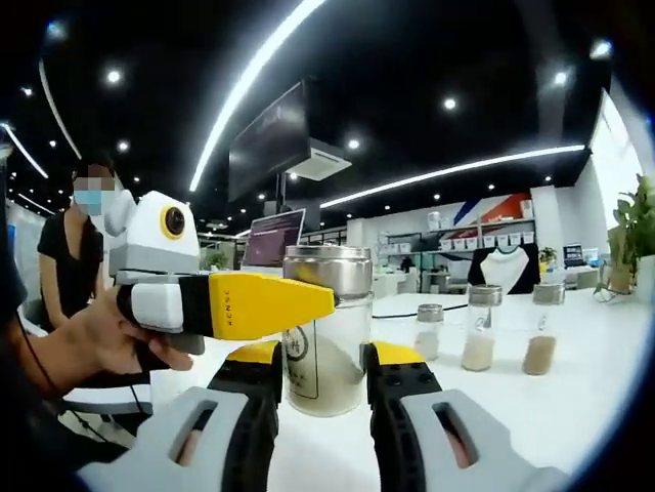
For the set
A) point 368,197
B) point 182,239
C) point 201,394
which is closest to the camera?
point 201,394

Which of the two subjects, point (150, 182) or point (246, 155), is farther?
point (150, 182)

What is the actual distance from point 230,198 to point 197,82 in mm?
2109

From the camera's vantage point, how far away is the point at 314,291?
0.08 metres

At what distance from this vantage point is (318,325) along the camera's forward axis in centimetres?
9.2

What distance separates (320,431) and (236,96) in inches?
97.75

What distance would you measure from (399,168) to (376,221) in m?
2.24

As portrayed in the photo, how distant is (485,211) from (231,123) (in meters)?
5.46

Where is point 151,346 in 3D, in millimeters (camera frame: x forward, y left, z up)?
(98, 117, -68)

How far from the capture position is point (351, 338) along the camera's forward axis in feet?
0.31

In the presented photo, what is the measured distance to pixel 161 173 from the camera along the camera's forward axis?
3.60 m

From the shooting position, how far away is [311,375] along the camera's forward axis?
0.298 ft

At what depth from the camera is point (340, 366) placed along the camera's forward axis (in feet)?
0.30

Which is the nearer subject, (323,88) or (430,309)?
(430,309)

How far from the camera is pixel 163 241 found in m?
0.12

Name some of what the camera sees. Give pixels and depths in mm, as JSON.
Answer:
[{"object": "upright seasoning bottle", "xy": [325, 328], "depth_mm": 91}]

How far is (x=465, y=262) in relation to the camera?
12.152 feet

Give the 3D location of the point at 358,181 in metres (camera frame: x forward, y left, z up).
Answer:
(4.662, -0.745, 1.439)
